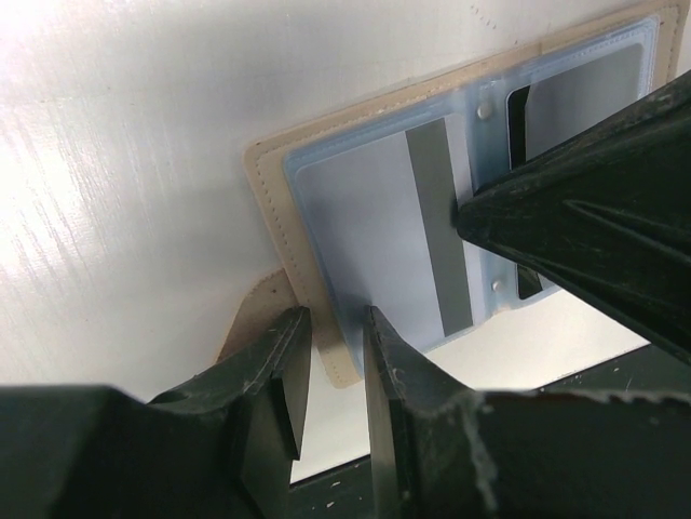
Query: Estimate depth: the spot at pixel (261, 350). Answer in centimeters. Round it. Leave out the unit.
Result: 10
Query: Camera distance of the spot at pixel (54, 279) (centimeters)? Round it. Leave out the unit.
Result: 12
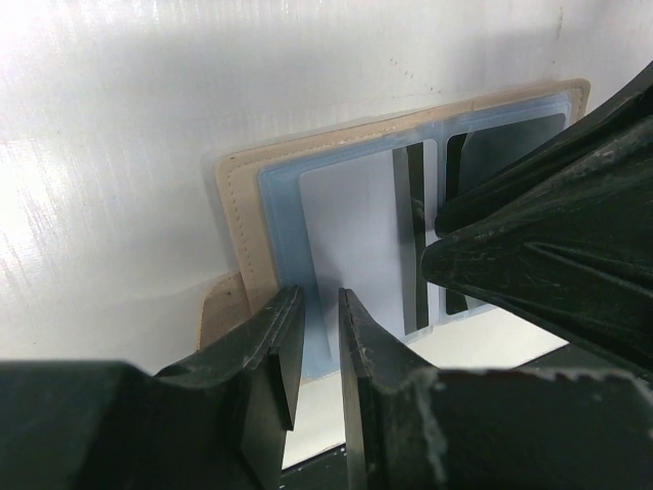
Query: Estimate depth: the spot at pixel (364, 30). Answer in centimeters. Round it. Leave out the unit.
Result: 13
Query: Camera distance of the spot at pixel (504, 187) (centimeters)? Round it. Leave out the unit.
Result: 14
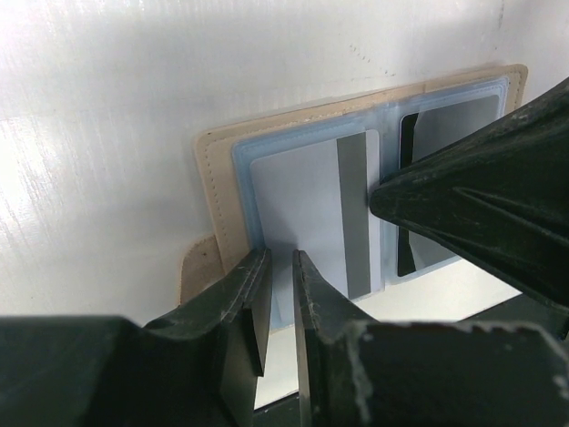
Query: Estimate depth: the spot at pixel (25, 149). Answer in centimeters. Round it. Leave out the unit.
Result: 11
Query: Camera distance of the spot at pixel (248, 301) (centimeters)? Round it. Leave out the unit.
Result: 9
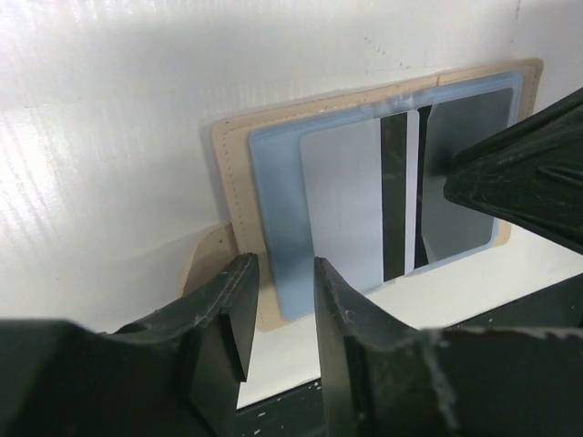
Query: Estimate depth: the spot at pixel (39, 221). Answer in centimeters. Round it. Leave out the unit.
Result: 12
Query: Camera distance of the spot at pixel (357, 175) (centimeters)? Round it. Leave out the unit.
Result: 16
